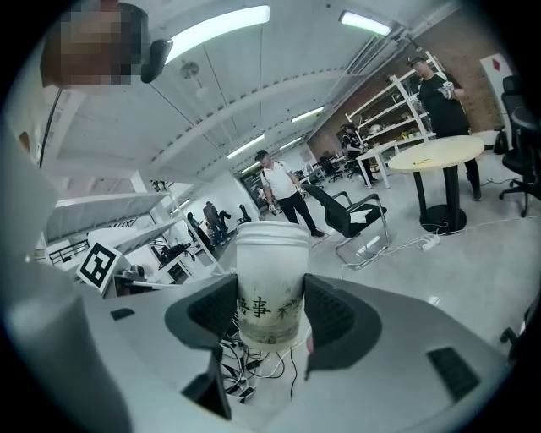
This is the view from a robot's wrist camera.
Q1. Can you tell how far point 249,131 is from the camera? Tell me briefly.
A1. Along the camera's viewing axis, point 249,131 is 329.2 cm out.

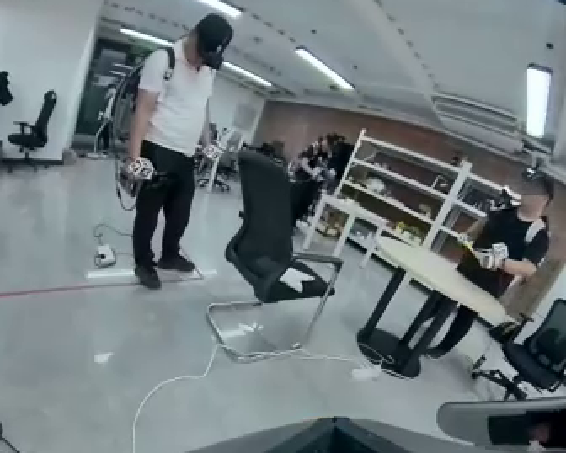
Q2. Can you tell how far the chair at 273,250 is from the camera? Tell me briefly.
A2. Along the camera's viewing axis, the chair at 273,250 is 117.6 cm out.

